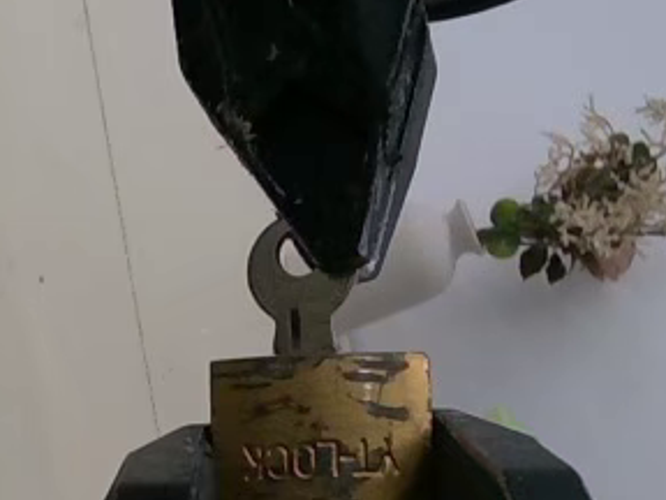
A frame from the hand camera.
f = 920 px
I'd like to know which is nearer the camera: the surface at (49, 214) or the surface at (650, 195).

surface at (49, 214)

How far from the camera would you say the key at (297, 299) is? Report lengths in centimeters. A rough figure will do. Number only.

11

the brass padlock at (322, 461) or the surface at (86, 283) nearer to camera

brass padlock at (322, 461)

depth from camera for the surface at (500, 478)
Report lengths in centimeters. A rough figure will do. Number only.

8

Would you say the surface at (49, 172) lies more than 20 centimeters from where the camera is? True or false?

True

How far is the surface at (304, 281) from me, looking through this camera? Report lengths in centimeters. A rough figure will do. Number only.

11

Calculate the distance from the surface at (49, 172) to the key at (297, 299). Report lengths in centimeters. A rough figure will do. Number only.

29

